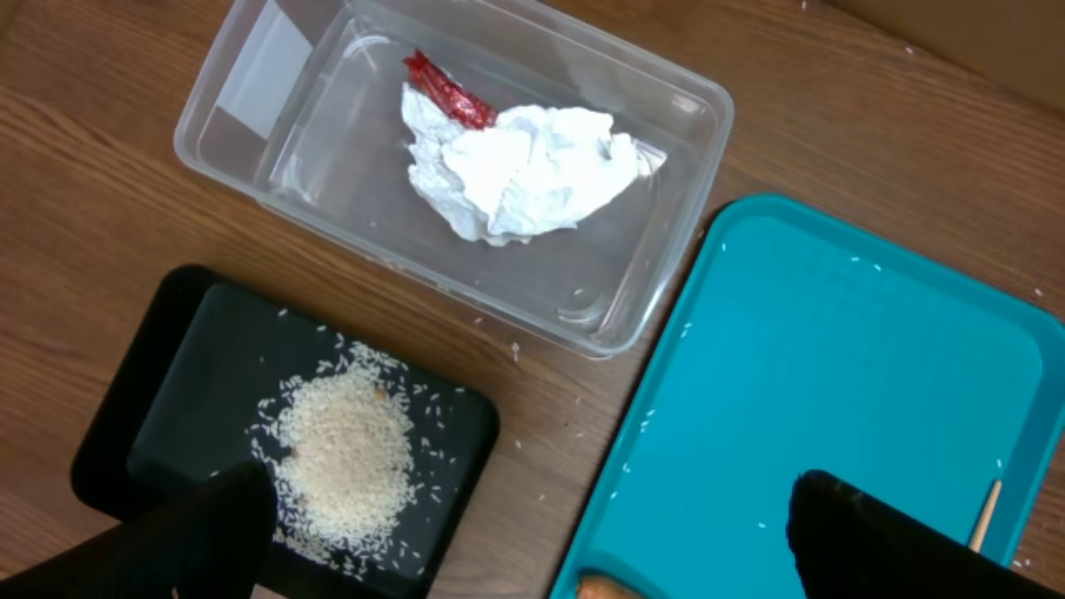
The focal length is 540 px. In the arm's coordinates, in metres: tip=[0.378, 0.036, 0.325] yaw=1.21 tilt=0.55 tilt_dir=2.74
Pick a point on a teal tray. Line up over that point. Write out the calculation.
Teal tray: pixel (849, 363)
Going straight down, the gripper lands at: (520, 381)
Offset right in the image ~ 0.258 m
Offset up in the image ~ 0.016 m
Image right, in the arm's axes = (cos(yaw), sin(yaw)) = (cos(1.21), sin(1.21)) = (0.353, 0.936)
Image up, in the arm's axes = (-sin(yaw), cos(yaw)) = (-0.936, 0.353)
Move = offset right * image right + offset up * image up = 0.258 * (0.353, 0.936) + 0.016 * (-0.936, 0.353) = (0.076, 0.247) m
Goal = tip + move = (0.378, 0.036) + (0.076, 0.247) = (0.454, 0.283) m
Length of the move = sqrt(0.076**2 + 0.247**2) = 0.258 m
Lined up before the move (within 0.02 m)? 0.258 >= 0.02, so no
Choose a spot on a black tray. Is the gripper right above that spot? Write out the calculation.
Black tray: pixel (220, 343)
Going straight down, the gripper lands at: (520, 381)
Offset right in the image ~ -0.237 m
Offset up in the image ~ 0.026 m
Image right, in the arm's axes = (cos(yaw), sin(yaw)) = (cos(1.21), sin(1.21)) = (0.353, 0.936)
Image up, in the arm's axes = (-sin(yaw), cos(yaw)) = (-0.936, 0.353)
Move = offset right * image right + offset up * image up = -0.237 * (0.353, 0.936) + 0.026 * (-0.936, 0.353) = (-0.108, -0.213) m
Goal = tip + move = (0.378, 0.036) + (-0.108, -0.213) = (0.270, -0.177) m
Length of the move = sqrt((-0.108)**2 + (-0.213)**2) = 0.239 m
Lined up (within 0.02 m)? 0.239 >= 0.02, so no
